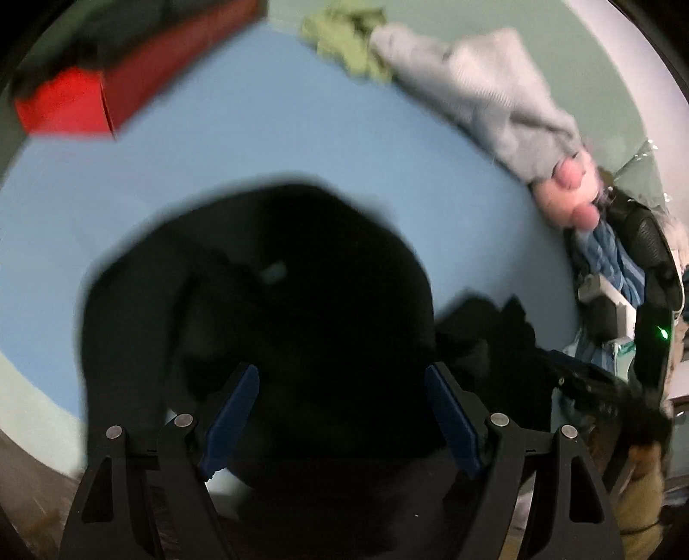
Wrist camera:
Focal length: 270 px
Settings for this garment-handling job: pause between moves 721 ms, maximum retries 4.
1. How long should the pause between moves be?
721 ms
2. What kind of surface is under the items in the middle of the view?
A flat, light blue surface
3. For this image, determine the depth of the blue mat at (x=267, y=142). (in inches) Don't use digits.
Eight inches.
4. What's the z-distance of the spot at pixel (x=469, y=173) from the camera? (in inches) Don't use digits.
Eleven inches.
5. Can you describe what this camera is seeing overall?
A gripper with two blue-padded fingers is over dark fabric on a flat blue surface. A red box-like object is at the upper left, and green and grey cloth lie along the far edge. The right side is cluttered with a pink item, cables and other objects, and the picture is somewhat blurry.
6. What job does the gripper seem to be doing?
Handling black clothing or fabric, perhaps folding it
